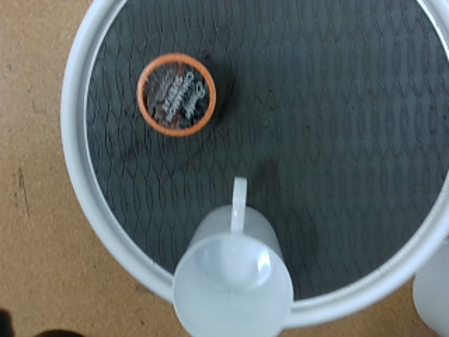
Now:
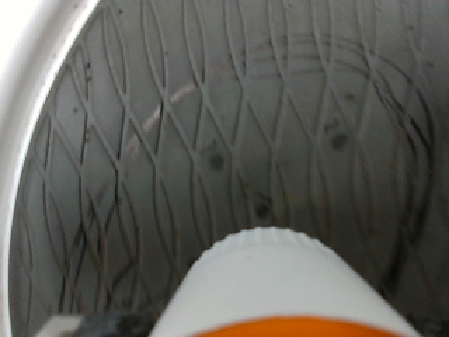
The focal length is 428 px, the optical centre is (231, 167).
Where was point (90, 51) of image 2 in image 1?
[122, 20]
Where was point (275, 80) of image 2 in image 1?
[186, 36]
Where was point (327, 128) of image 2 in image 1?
[203, 53]
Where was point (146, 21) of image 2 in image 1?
[143, 12]
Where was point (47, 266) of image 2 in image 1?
[102, 100]
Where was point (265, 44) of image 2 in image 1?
[183, 23]
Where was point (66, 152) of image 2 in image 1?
[111, 57]
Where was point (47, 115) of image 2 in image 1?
[105, 43]
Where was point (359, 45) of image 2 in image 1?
[213, 26]
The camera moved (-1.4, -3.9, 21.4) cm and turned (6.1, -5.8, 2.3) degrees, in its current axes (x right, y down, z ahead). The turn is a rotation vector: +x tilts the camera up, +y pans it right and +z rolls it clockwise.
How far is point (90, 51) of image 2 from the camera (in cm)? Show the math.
Same point in image 1: (122, 20)
Lens distortion: small
Corrected for the turn = (122, 20) rotated by (-6.1, 5.8, -2.3) degrees = (165, 75)
Disparity in x = 165 − 90 = 75 px
Pixels from centre = 165 − 231 = -66 px
Depth = (focal length × move right − pixels from centre × move ahead) ÷ disparity = (428 × (-1.4) − (-66) × 21.4) ÷ 75 = (-599.2 − (-1412.4)) ÷ 75 = 813.2 ÷ 75 = 10.8 cm
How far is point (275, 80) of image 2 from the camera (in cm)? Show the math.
Same point in image 1: (186, 36)
Lens distortion: small
Corrected for the turn = (186, 36) rotated by (-6.1, 5.8, -2.3) degrees = (226, 86)
Disparity in x = 226 − 275 = -49 px
Pixels from centre = 226 − 231 = -5 px
Depth = (focal length × move right − pixels from centre × move ahead) ÷ disparity = (428 × (-1.4) − (-5) × 21.4) ÷ (-49) = (-599.2 − (-107)) ÷ (-49) = -492.2 ÷ (-49) = 10.0 cm
